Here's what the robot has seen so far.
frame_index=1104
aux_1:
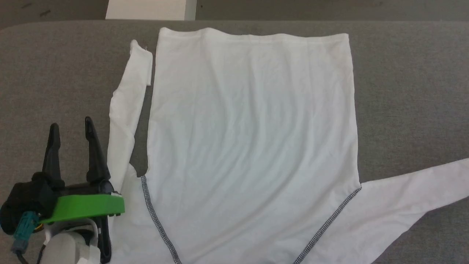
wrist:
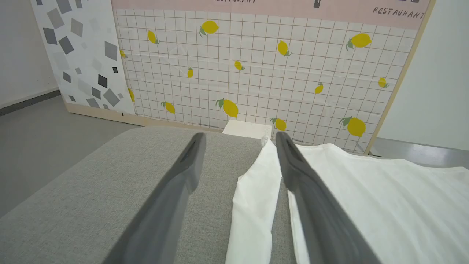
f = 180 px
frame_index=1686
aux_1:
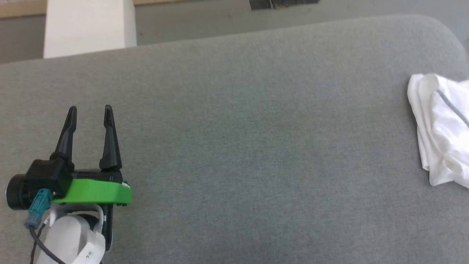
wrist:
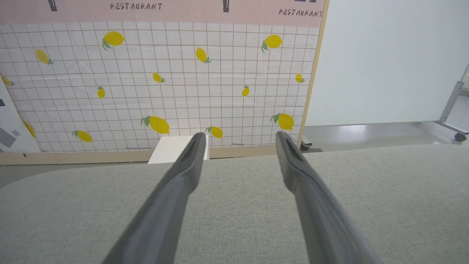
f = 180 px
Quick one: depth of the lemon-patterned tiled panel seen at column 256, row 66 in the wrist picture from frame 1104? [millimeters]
I'd estimate 793 mm.
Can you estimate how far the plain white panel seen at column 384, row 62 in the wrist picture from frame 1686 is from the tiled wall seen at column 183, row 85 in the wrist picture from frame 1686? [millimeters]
Straight line: 1118 mm.
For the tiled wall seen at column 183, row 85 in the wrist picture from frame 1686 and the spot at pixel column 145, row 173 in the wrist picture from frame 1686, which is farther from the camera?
The tiled wall seen at column 183, row 85 in the wrist picture from frame 1686 lies farther out.
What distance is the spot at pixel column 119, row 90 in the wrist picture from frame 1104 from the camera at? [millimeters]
1017 mm.
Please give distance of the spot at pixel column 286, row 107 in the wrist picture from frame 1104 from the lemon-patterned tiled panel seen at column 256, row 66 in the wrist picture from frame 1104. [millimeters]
roughly 235 mm
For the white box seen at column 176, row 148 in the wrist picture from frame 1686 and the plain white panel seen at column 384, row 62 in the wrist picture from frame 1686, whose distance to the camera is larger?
The plain white panel is the farther one.
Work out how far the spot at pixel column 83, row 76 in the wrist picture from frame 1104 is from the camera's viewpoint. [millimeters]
Depth: 1028 mm.
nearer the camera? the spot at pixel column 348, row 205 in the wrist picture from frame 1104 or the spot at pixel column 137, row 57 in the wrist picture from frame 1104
the spot at pixel column 348, row 205 in the wrist picture from frame 1104
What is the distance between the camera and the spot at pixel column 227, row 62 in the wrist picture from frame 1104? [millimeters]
About 813 mm.
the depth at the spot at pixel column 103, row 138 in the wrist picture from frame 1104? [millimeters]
The camera is 999 mm from the spot at pixel column 103, row 138 in the wrist picture from frame 1104.
